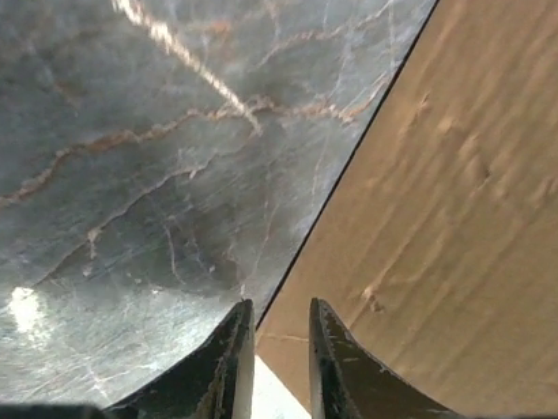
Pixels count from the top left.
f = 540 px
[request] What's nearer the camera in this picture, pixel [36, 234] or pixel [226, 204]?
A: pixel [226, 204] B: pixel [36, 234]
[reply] B
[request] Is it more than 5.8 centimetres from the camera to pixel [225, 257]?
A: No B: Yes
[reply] B
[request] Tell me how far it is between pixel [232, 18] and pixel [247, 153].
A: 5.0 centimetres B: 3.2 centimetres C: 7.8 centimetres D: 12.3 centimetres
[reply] B
